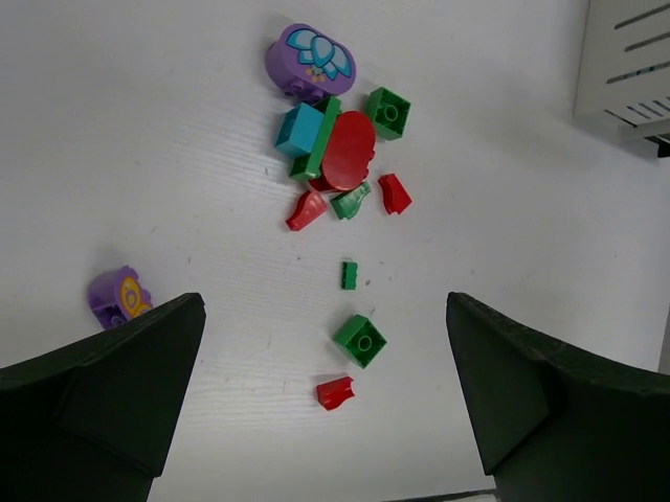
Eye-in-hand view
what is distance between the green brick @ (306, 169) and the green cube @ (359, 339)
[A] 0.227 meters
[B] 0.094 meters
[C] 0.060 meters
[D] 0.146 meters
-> D
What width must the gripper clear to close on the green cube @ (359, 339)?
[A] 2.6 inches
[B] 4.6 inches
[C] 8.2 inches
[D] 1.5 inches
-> D
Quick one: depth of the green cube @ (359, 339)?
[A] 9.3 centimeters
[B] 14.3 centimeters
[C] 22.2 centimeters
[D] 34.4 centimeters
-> D
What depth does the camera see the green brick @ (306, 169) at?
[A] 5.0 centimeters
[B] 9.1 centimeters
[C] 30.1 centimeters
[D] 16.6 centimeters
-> C
